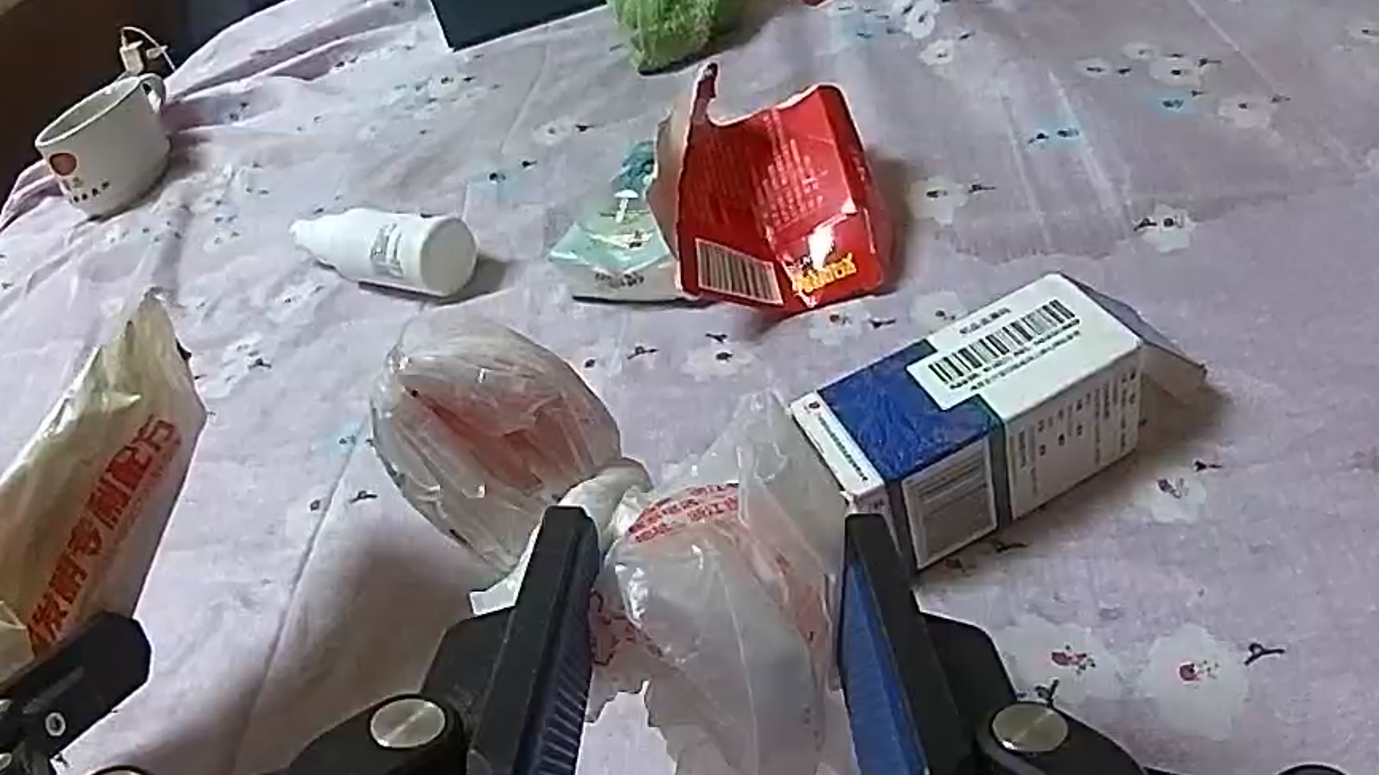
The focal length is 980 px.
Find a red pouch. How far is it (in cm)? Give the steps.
Location: (772, 216)
Edges: (658, 176), (879, 204)
Apparent size = √((879 − 658)² + (204 − 176)²) = 223 px
True size ≈ 6.9 cm
Distance = focal length × true size ÷ apparent size = 980 × 6.9 ÷ 223 = 30.3 cm
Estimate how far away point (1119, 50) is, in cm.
38.0
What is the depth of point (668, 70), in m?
0.476
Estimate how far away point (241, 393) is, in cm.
34.4
